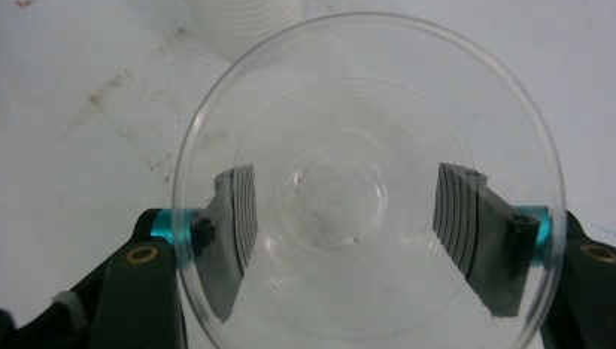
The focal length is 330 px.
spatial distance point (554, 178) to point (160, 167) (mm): 228
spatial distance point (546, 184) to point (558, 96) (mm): 59
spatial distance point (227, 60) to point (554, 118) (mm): 205
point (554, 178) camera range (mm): 183
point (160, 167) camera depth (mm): 190
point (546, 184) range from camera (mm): 183
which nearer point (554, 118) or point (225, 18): point (225, 18)
